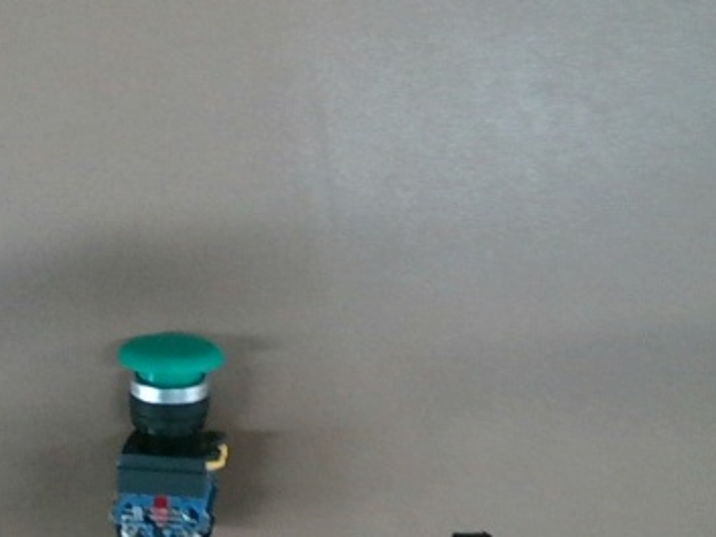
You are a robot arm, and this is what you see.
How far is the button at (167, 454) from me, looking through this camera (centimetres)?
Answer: 28cm.
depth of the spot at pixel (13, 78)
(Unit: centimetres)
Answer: 28cm.
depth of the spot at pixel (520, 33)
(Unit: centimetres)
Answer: 30cm.
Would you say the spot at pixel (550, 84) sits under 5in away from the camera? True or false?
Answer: False.
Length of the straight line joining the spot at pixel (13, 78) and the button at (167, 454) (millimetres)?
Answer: 153mm.
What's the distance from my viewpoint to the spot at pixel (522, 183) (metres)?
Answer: 0.30m.
